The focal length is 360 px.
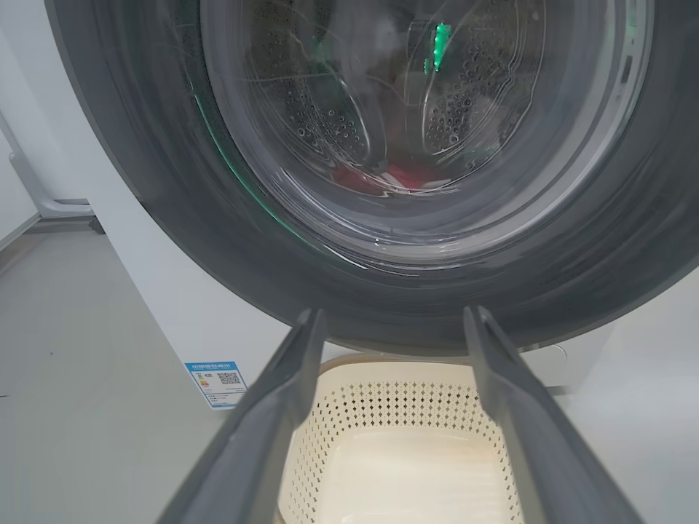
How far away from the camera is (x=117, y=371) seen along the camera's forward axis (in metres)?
0.511

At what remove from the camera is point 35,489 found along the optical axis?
1.275ft

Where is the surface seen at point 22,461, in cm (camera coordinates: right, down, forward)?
(-37.2, 22.6, 40.7)

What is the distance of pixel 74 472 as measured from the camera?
40.7 centimetres

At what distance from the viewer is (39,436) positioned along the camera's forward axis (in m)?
0.430

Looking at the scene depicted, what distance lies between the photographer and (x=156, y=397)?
49.1 cm

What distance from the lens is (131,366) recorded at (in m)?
0.520

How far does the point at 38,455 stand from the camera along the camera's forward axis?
0.414 metres

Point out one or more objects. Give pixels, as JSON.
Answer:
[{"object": "clothes", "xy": [388, 177]}]

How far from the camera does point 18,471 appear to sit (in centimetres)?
39.8
